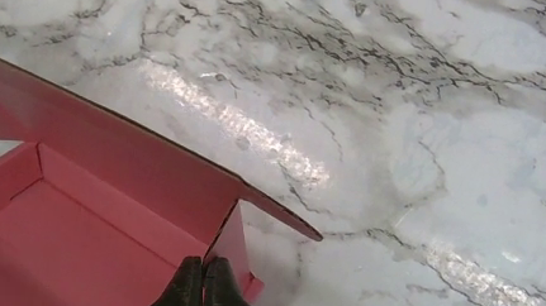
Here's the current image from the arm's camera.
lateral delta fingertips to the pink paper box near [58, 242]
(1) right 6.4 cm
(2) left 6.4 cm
2
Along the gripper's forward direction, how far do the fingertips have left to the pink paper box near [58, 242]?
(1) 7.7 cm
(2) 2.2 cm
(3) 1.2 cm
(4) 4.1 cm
4
